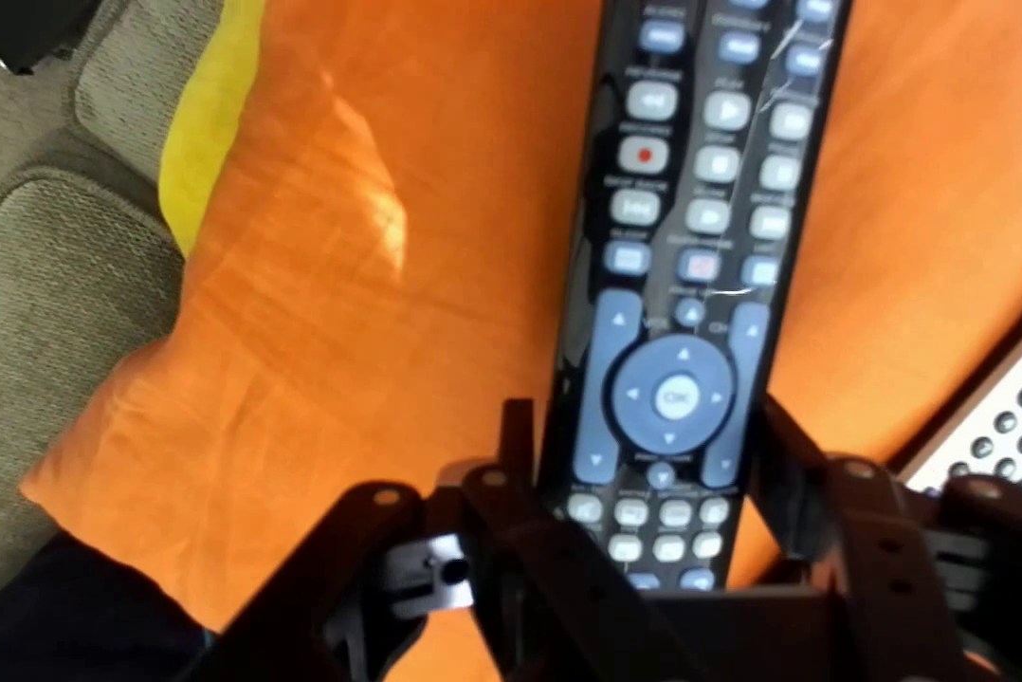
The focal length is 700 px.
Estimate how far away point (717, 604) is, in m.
0.094
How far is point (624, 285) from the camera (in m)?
0.138
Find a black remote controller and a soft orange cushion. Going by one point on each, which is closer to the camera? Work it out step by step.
Black remote controller: pixel (717, 67), depth ≈ 12.7 cm
Soft orange cushion: pixel (337, 366), depth ≈ 20.0 cm
Compare the depths: 12.7 < 20.0
Answer: black remote controller
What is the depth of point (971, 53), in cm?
17.7
